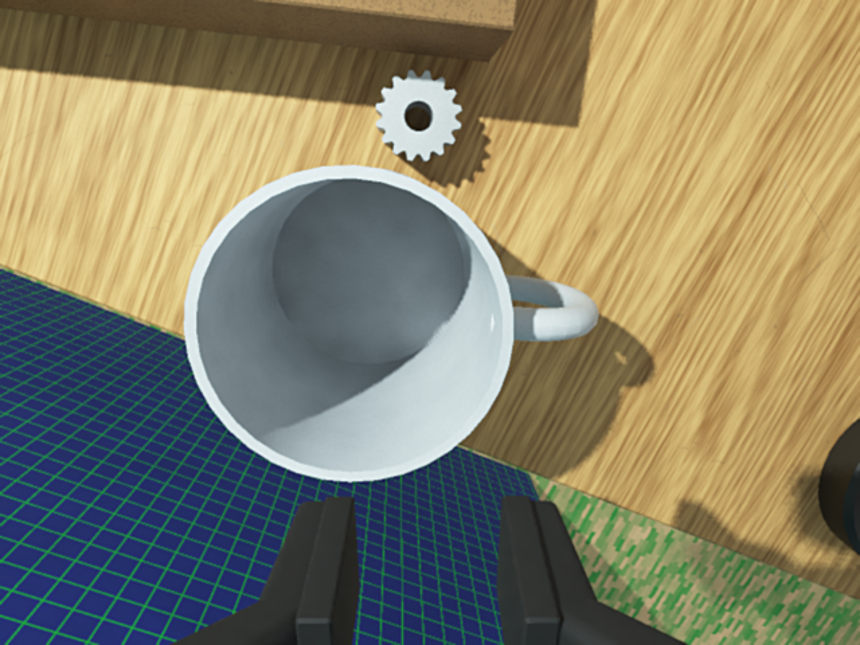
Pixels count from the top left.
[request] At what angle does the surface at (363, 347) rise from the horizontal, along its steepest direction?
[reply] 0°
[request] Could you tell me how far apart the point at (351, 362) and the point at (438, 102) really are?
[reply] 5 inches
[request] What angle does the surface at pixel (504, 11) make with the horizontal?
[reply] 0°
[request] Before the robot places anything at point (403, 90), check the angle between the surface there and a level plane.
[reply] 0°
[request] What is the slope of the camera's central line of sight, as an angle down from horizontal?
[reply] 75°
